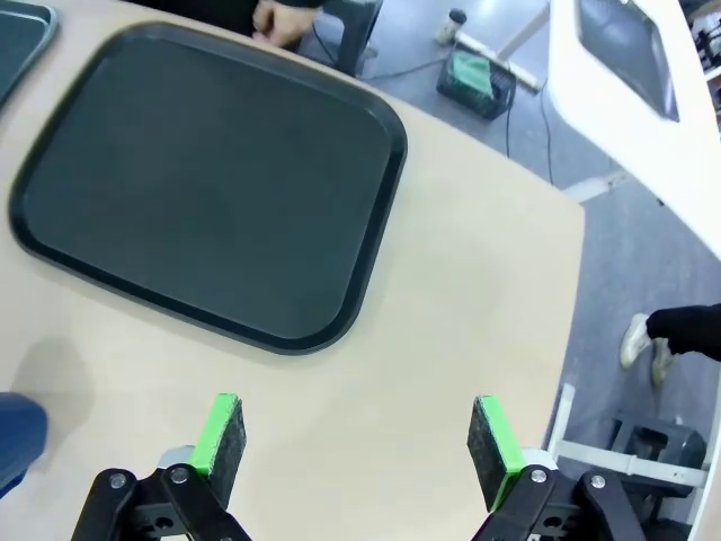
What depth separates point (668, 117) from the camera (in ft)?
1.902

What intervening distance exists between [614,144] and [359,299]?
0.479 m

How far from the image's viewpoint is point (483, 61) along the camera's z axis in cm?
142.7

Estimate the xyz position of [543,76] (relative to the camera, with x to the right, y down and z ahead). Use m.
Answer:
(0.871, -0.978, 1.650)

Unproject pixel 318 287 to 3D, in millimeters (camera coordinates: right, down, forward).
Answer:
(-38, 7, 347)

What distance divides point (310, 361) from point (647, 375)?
6.249ft

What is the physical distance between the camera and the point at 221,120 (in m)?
0.342

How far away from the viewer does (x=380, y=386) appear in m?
0.354

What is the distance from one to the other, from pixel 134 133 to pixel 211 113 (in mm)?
75

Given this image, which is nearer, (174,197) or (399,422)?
(174,197)

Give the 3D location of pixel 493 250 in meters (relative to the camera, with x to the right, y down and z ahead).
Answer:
(0.138, -0.030, 0.411)

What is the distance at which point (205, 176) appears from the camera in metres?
0.332

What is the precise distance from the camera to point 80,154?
299mm

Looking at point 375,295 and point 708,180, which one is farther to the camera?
point 708,180

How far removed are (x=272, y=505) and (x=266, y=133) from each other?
33.5cm

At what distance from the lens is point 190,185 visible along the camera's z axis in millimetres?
327

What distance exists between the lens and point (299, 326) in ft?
1.106

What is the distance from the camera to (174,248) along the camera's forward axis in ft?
1.036

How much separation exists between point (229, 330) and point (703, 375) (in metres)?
2.620

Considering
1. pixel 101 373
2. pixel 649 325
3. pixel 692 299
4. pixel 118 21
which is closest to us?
pixel 101 373

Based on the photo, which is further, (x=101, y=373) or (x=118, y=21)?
(x=118, y=21)

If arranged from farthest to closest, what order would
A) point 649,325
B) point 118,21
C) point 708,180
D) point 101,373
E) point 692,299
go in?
point 692,299
point 649,325
point 708,180
point 118,21
point 101,373

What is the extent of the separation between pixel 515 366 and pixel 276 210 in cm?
28.5
